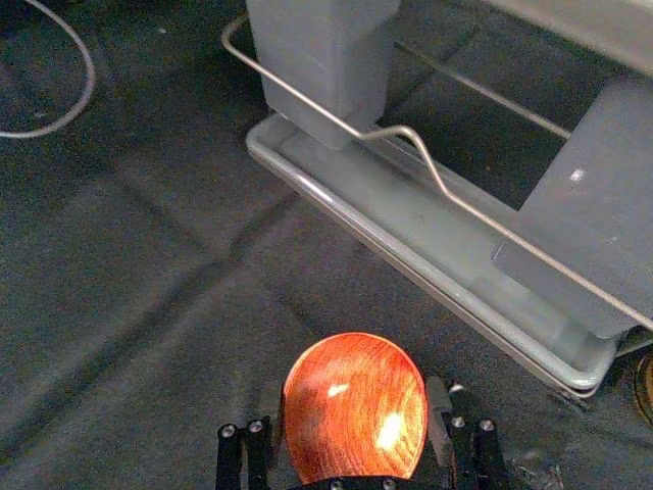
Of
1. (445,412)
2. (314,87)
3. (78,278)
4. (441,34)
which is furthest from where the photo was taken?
(441,34)

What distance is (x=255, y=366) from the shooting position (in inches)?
8.36

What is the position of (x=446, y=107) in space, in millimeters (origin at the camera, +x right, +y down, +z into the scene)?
(89, -102, 295)

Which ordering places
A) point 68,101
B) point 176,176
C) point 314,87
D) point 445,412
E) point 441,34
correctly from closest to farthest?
point 445,412
point 314,87
point 176,176
point 68,101
point 441,34

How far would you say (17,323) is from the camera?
0.740ft

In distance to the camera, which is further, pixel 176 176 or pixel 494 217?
pixel 176 176

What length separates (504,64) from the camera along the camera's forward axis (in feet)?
1.051

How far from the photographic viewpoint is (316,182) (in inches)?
9.60

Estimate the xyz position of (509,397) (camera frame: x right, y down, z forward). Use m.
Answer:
(0.093, 0.077, 0.202)

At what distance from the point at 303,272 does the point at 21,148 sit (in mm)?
221

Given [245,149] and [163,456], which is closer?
[163,456]

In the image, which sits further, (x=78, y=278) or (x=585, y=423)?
(x=78, y=278)

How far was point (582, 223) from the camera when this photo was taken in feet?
0.446

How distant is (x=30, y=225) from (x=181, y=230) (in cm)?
9.8

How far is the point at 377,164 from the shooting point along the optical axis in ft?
0.840

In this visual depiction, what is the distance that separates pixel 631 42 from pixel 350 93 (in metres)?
0.122

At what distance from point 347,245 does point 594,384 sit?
14.1 centimetres

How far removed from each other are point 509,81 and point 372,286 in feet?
0.687

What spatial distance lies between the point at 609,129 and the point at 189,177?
231 millimetres

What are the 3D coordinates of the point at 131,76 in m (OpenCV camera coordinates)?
(-0.152, -0.132, 0.311)

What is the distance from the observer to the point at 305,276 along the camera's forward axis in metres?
0.234

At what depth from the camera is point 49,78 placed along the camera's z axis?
0.308 m

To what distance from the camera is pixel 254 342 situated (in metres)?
0.218
